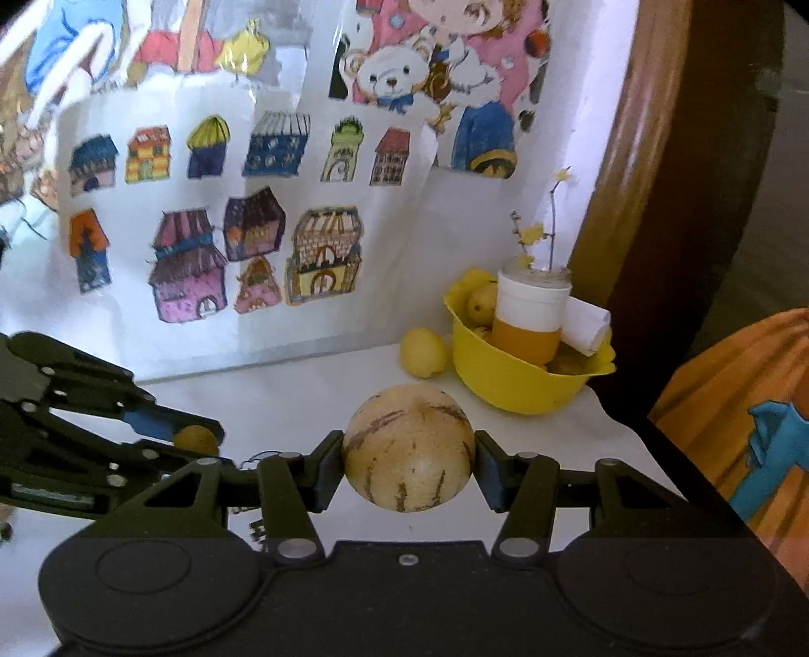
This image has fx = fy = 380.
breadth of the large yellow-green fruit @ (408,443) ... 0.045m
